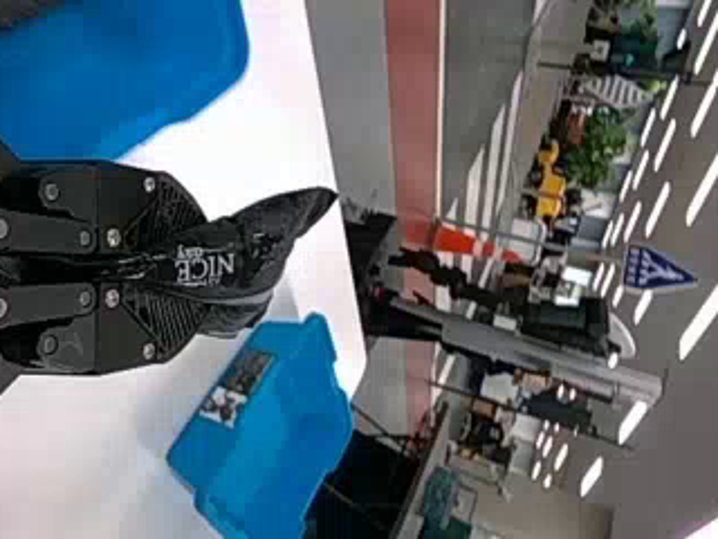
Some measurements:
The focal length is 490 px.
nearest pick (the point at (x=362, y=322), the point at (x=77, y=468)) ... the point at (x=77, y=468)
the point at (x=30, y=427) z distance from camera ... 0.35 m
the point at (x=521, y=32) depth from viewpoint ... 5.80 m
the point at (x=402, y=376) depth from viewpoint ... 4.66 m
